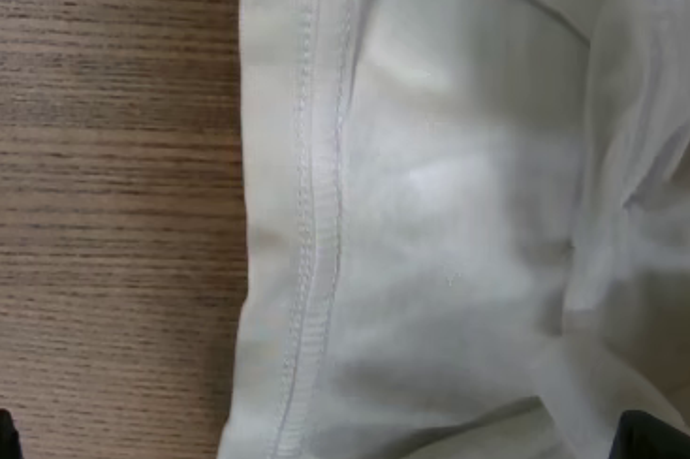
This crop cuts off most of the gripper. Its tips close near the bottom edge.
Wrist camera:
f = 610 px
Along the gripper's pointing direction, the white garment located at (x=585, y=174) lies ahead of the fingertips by 4.9 cm.
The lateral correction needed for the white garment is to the right.
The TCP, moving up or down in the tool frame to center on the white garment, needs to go 2.6 cm up.
